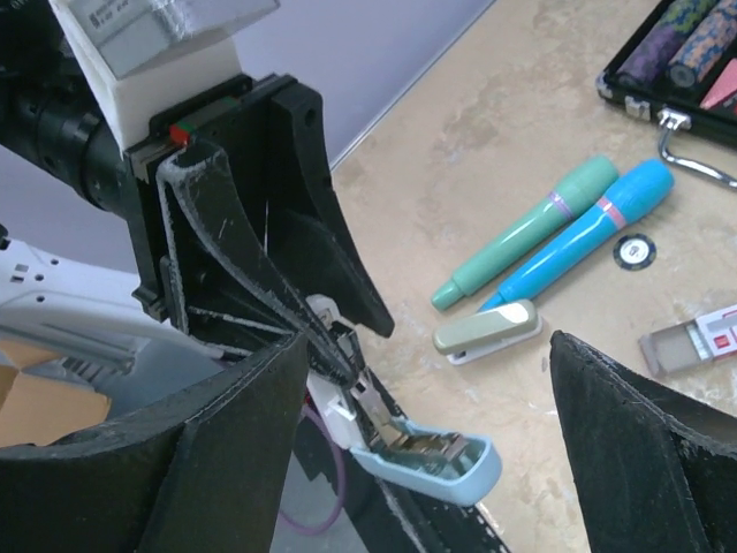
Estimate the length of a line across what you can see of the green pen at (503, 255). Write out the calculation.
Real size ≈ 23.4 cm
Edges: (439, 311), (611, 163)
Apparent size = √((611 − 439)² + (311 − 163)²) = 227 px
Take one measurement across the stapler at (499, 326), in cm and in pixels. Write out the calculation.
Real size ≈ 10.3 cm
Edges: (437, 350), (537, 312)
Apparent size = √((537 − 437)² + (350 − 312)²) = 107 px
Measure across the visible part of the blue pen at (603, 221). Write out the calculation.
Real size ≈ 19.4 cm
Edges: (513, 301), (666, 167)
Apparent size = √((666 − 513)² + (301 − 167)²) = 203 px
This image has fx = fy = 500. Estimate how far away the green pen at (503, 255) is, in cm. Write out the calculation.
Depth = focal length × real size ÷ apparent size = 500 × 23.4 ÷ 227 = 51.5 cm
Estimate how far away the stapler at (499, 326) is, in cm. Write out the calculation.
Depth = focal length × real size ÷ apparent size = 500 × 10.3 ÷ 107 = 48.1 cm
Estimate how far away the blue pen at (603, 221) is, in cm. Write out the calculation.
Depth = focal length × real size ÷ apparent size = 500 × 19.4 ÷ 203 = 47.8 cm
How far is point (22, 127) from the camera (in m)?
0.20
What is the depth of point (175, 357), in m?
0.72
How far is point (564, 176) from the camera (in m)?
0.52
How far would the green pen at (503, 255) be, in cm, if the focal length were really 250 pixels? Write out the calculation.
Depth = focal length × real size ÷ apparent size = 250 × 23.4 ÷ 227 = 25.8 cm
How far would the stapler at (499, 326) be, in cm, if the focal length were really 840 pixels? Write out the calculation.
Depth = focal length × real size ÷ apparent size = 840 × 10.3 ÷ 107 = 80.9 cm
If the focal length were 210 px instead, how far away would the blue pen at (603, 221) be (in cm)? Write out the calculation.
Depth = focal length × real size ÷ apparent size = 210 × 19.4 ÷ 203 = 20.1 cm
